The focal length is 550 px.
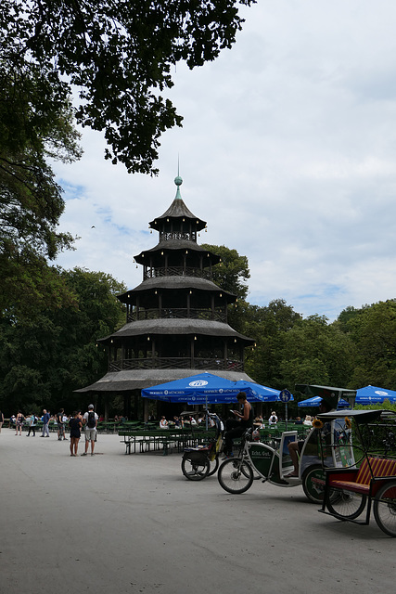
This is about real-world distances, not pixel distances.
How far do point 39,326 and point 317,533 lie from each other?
50760mm

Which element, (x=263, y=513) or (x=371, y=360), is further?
(x=371, y=360)

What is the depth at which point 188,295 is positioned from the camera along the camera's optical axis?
147 feet

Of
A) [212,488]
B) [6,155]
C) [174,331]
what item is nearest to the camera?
[212,488]

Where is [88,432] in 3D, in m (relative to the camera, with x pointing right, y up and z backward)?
(-4.08, -5.06, -20.34)

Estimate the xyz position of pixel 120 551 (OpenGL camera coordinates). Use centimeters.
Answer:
(-87, -286, -613)

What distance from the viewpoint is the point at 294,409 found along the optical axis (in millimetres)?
55250

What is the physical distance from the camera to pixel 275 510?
8.82 metres

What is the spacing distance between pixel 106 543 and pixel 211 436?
1221 centimetres

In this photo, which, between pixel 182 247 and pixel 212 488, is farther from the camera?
pixel 182 247

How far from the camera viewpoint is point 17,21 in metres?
8.62

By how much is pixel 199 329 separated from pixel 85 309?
22.8 metres

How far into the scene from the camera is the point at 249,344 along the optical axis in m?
46.7

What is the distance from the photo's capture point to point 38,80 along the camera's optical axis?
30.7 ft

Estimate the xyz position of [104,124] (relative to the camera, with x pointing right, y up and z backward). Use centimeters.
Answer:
(-157, 288, -915)

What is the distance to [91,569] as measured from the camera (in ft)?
17.9

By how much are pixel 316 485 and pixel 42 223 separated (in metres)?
13.4

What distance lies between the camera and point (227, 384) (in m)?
17.9

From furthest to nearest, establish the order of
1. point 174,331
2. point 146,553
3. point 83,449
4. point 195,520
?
1. point 174,331
2. point 83,449
3. point 195,520
4. point 146,553

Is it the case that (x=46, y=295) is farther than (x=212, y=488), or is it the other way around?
(x=46, y=295)

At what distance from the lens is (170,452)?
21.5 meters

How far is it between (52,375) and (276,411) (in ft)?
78.2

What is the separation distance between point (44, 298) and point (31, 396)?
123ft
